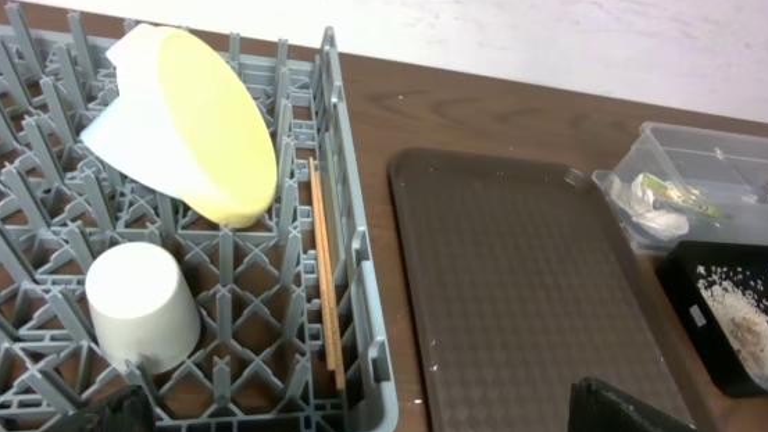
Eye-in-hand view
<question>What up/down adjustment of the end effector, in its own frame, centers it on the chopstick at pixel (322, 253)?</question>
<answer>5.0 inches down</answer>
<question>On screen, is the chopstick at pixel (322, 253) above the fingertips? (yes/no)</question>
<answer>Yes</answer>
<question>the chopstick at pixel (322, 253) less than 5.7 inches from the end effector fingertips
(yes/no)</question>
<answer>No</answer>
